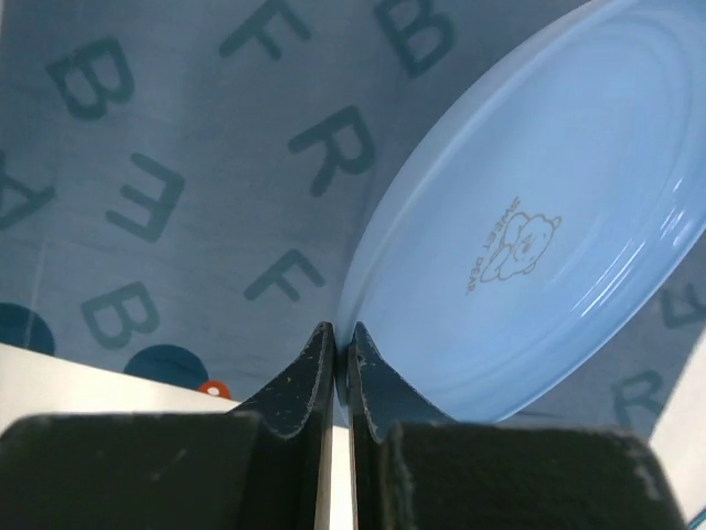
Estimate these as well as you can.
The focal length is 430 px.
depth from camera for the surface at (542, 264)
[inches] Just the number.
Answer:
7.0
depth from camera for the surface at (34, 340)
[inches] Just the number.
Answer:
13.4
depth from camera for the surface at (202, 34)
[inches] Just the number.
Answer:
11.6
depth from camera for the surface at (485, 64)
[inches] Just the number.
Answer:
12.1
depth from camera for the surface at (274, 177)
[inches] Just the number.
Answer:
12.5
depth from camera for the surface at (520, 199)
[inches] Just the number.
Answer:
5.9
